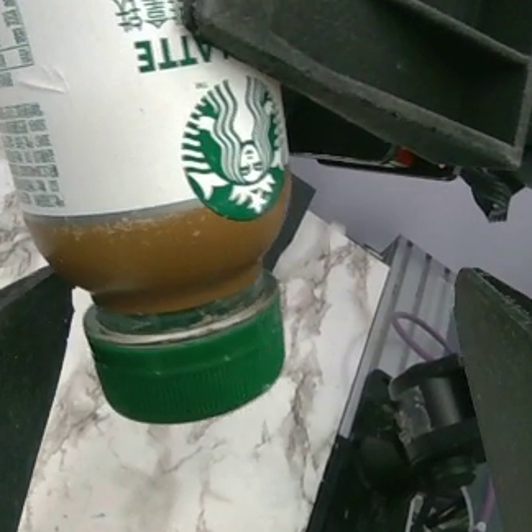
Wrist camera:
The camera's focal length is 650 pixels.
To drag the bottle at column 145, row 140 away from the centre of the photo, which way should it be pulled, left or right?
=> left
Assuming x increases rightward, does the bottle at column 145, row 140 have a larger x-coordinate than the image's centre pixel?
=> no
